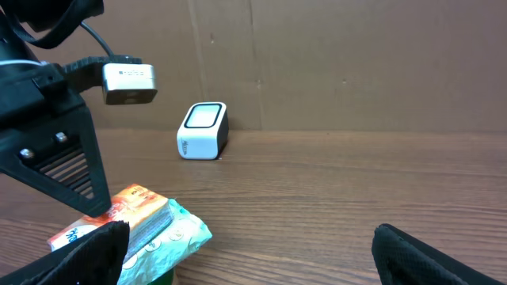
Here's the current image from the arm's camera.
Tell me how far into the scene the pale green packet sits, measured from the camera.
212 mm.
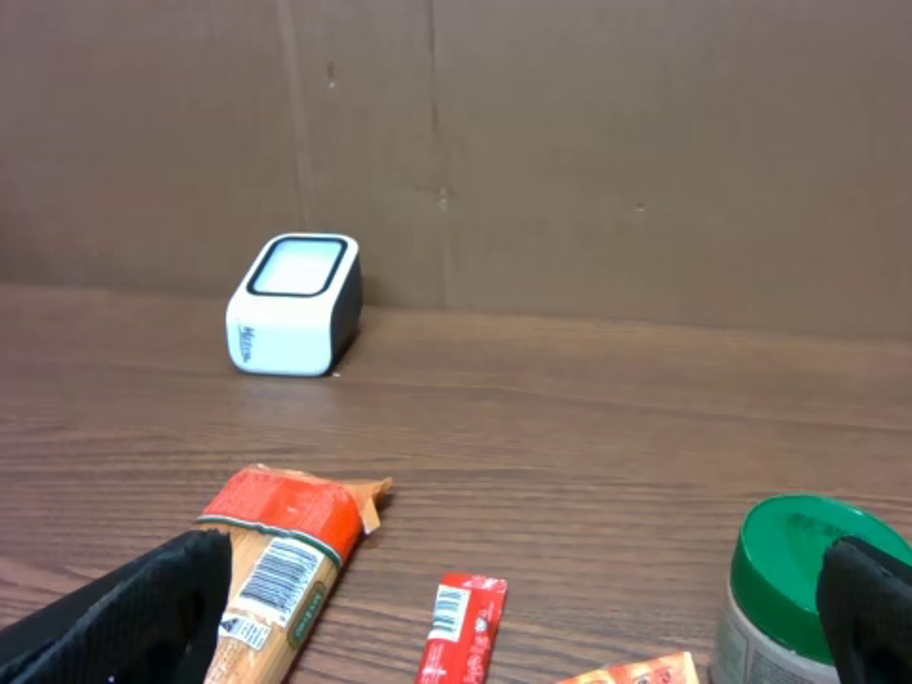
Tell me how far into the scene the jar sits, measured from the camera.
223 mm.
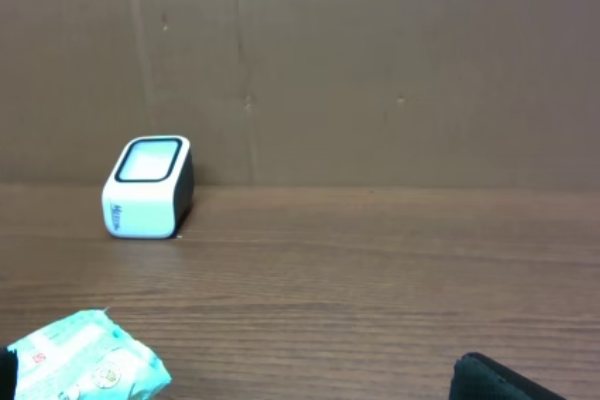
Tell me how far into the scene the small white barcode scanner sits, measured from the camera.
521 mm.
